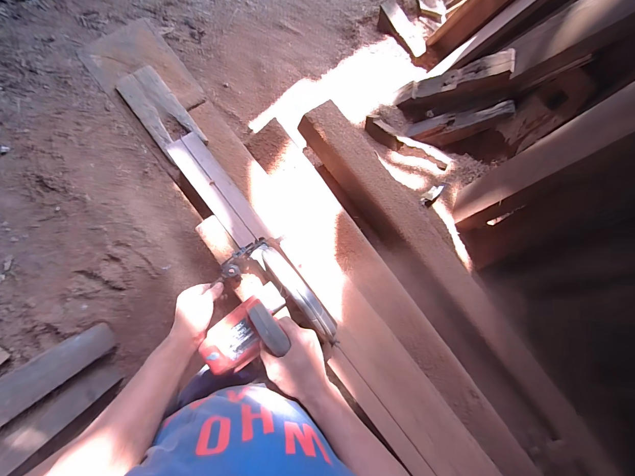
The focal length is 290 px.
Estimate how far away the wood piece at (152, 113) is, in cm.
72.6
